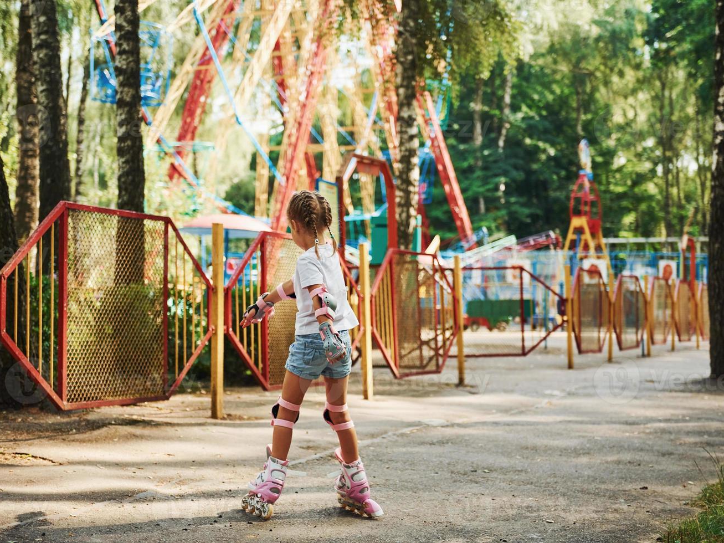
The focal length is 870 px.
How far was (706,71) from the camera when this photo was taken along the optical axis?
30504 millimetres

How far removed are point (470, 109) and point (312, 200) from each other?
51.0 m

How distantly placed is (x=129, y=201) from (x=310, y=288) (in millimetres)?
6160

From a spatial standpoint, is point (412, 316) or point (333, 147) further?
point (333, 147)

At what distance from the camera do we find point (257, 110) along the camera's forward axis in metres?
29.6

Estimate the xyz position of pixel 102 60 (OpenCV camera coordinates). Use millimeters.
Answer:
(-8700, -7091, 29346)

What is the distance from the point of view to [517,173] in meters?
50.1

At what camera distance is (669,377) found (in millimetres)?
12765

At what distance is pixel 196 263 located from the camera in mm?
7548

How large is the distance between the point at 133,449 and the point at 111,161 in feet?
74.6

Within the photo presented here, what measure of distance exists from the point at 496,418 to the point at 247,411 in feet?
8.06

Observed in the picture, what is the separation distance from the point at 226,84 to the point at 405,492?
59.8 feet

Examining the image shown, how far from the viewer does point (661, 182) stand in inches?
2032

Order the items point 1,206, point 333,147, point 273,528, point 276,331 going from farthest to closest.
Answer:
1. point 333,147
2. point 276,331
3. point 1,206
4. point 273,528

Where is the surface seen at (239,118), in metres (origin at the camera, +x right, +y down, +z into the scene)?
(-3.29, -4.08, 23.37)

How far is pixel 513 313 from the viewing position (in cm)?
2285

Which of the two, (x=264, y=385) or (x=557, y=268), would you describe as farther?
(x=557, y=268)

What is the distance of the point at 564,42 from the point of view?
45.5 meters

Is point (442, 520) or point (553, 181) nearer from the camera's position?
point (442, 520)

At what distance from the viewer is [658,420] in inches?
339

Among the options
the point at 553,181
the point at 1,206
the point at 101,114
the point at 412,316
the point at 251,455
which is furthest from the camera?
the point at 553,181

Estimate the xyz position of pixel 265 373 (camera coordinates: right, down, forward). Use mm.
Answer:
(-961, 1013, 8670)

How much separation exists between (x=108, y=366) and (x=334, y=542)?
3113 mm
